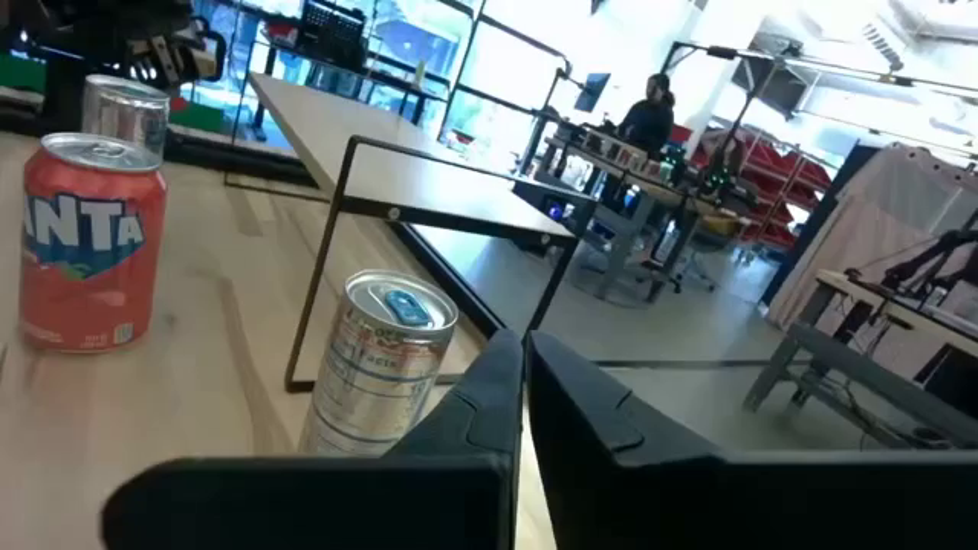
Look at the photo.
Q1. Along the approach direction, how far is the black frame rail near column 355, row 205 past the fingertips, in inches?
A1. roughly 7.6 inches

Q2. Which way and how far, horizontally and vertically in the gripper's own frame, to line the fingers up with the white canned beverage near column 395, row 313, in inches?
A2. 1.9 inches to the left, 1.4 inches down

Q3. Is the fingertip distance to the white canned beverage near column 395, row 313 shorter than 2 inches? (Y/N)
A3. N

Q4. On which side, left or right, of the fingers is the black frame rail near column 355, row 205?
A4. left

